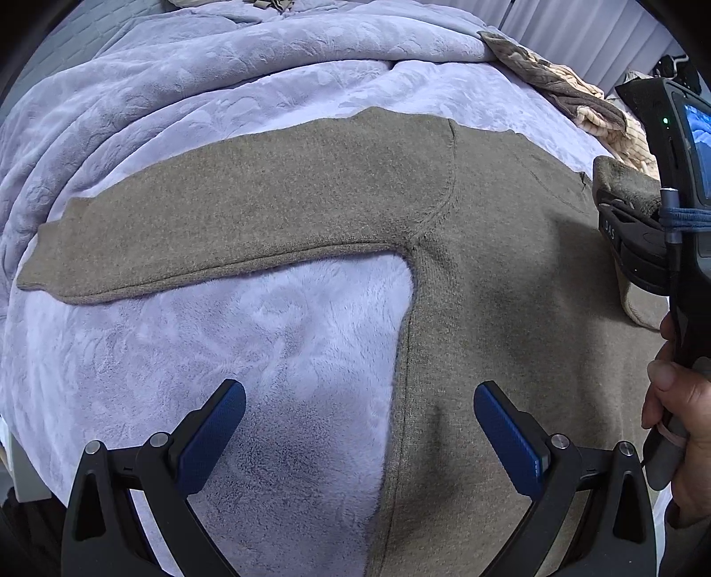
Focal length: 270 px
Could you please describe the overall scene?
A brownish-olive knitted garment lies on a plush, pale purple blanket, with one sleeve extended towards the left. Two black gripper jaws appear at the bottom of the view, while a hand at the right holds a black handheld device with a screen. Other fabric items lie in the background near a pale, pleated curtain.
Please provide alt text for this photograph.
A long-sleeved garment is spread out on a soft blanket, with two gripper jaws in the foreground and a hand holding a black device at the right.
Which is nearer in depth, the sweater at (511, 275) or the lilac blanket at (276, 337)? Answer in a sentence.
From the camera's viewpoint, the closer of the sweater at (511, 275) and the lilac blanket at (276, 337) is the lilac blanket.
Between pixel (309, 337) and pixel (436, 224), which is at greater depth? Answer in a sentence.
Between pixel (436, 224) and pixel (309, 337), the one that lies farther from the camera is pixel (436, 224).
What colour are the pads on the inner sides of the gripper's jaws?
The pads on the gripper's jaws are dark blue.
